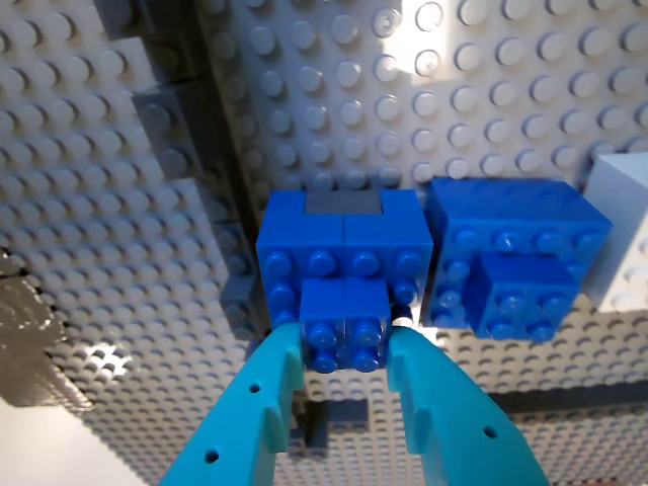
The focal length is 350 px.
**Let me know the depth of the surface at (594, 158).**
~7.7 cm

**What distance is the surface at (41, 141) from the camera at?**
~8.0 cm

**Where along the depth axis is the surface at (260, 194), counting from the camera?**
~8.4 cm

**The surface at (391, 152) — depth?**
~7.7 cm

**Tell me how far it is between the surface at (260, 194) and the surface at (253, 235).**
~1.0 cm

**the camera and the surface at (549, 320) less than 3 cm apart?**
no

